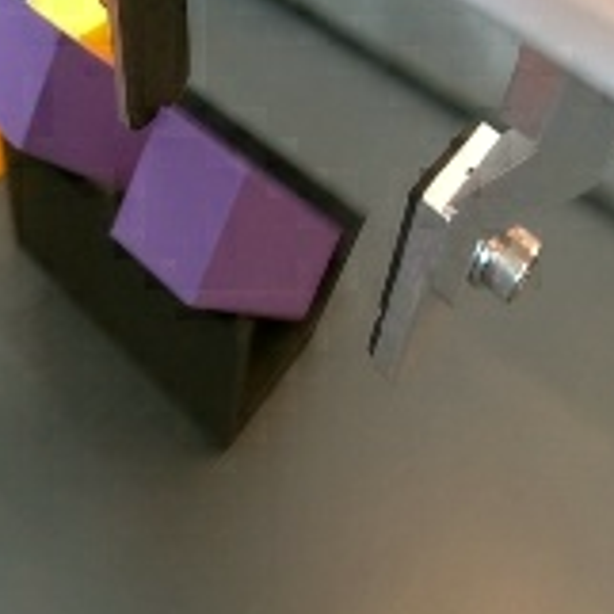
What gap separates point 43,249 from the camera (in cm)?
23.4

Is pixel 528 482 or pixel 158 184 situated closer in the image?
pixel 158 184

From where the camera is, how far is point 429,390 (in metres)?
0.25

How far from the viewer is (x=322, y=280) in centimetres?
25.0

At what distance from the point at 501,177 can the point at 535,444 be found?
168 millimetres

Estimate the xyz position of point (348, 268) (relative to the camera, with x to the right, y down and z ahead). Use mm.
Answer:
(19, -13, 283)

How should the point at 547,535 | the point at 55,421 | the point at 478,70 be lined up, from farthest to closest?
the point at 478,70 > the point at 547,535 > the point at 55,421

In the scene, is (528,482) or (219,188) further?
(528,482)

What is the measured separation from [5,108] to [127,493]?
0.10 metres

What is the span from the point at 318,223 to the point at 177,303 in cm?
5.5

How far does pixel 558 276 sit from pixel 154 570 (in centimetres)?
22.5

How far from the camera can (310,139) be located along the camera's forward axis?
1.088 ft

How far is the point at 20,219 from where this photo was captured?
0.770 feet

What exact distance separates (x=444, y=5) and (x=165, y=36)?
0.854 feet

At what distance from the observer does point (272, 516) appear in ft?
0.68

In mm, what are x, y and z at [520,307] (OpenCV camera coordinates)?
(98, 0, 293)

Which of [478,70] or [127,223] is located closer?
[127,223]

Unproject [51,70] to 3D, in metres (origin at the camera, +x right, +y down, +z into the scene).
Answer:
(-0.077, -0.054, 0.172)

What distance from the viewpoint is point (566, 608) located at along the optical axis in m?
0.21

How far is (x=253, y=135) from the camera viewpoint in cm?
25.8

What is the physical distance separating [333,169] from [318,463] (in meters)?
0.14

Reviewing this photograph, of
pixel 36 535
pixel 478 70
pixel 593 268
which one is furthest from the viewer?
pixel 478 70

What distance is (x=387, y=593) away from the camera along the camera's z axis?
0.20 metres
